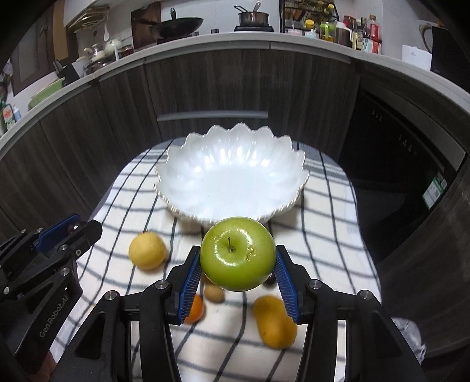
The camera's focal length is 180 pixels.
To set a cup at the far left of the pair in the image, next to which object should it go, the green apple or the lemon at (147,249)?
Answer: the lemon
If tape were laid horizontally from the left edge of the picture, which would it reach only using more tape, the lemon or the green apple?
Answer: the green apple
